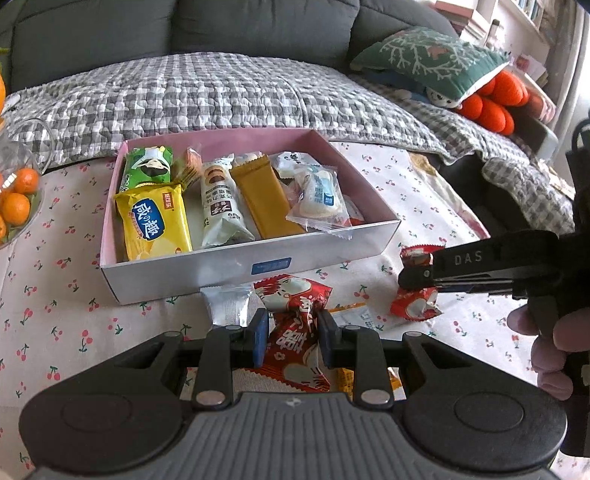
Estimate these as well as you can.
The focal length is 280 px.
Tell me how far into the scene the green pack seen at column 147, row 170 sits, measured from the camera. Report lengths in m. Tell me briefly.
About 0.229 metres from the camera.
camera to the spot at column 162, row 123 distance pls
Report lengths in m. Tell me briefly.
Maybe 0.306 metres.
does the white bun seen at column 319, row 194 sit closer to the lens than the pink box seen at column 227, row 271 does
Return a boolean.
False
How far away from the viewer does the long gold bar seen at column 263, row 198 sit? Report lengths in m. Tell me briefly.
That's 0.236 metres.
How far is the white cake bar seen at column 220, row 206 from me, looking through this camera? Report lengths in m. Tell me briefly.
I'd estimate 0.228 metres.
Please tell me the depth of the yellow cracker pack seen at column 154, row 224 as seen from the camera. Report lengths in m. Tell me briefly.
0.193 metres, roughly.
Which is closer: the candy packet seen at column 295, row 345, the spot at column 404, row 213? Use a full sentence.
That would be the candy packet seen at column 295, row 345.
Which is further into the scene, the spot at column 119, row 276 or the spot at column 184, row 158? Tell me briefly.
Looks like the spot at column 184, row 158.
